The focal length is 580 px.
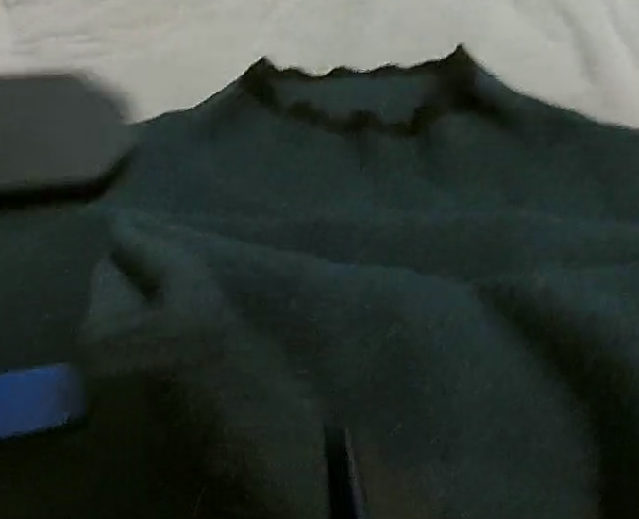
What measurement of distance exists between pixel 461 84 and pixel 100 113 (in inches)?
8.26

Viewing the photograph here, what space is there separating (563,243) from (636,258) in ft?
0.086

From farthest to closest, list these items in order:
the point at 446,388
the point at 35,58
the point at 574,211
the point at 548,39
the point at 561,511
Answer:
the point at 35,58
the point at 548,39
the point at 574,211
the point at 446,388
the point at 561,511

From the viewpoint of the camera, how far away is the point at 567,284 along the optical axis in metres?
0.168

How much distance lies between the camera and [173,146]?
0.872 feet

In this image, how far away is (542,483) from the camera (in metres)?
0.132

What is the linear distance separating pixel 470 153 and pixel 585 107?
0.227 ft

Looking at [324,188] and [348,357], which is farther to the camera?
[324,188]

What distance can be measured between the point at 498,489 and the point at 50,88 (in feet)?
0.437

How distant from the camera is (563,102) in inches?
9.89

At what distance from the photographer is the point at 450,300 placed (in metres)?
0.175

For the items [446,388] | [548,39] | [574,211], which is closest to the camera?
[446,388]

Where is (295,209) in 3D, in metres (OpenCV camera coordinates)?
(-0.009, -0.019, 0.225)

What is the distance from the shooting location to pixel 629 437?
13.1 centimetres

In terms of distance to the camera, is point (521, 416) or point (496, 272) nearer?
point (521, 416)

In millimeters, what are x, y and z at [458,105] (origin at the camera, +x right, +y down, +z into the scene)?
(64, -71, 256)

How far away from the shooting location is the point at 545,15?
318mm

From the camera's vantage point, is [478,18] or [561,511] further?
[478,18]

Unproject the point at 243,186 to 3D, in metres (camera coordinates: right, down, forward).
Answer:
(-0.032, -0.031, 0.241)

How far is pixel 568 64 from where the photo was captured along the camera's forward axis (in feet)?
0.901

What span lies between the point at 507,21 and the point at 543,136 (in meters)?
0.126

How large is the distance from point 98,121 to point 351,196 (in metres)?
0.145

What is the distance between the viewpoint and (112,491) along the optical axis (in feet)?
0.470
